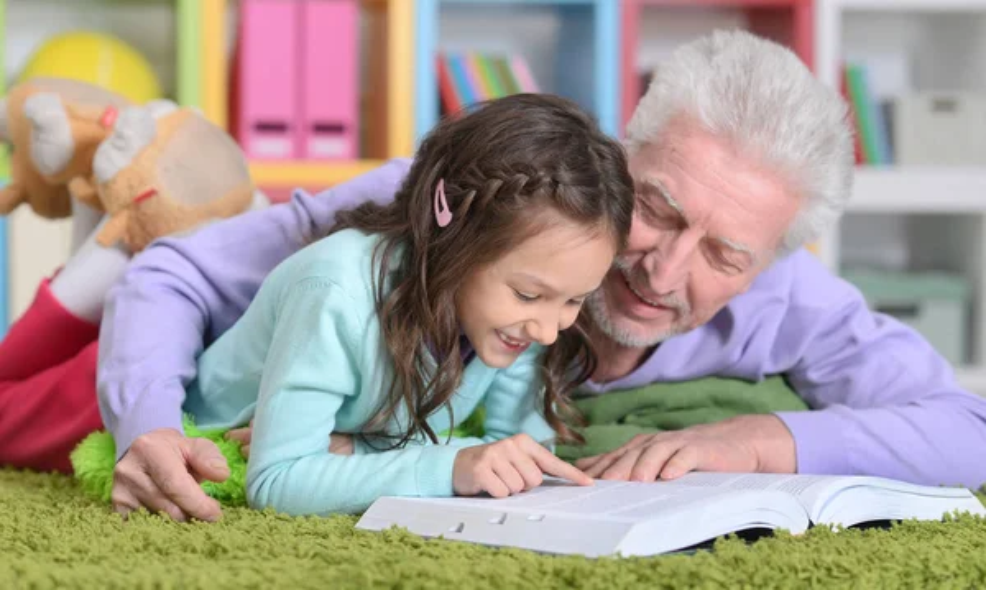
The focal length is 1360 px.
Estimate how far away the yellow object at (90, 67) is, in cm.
315.8
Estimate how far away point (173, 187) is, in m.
1.810
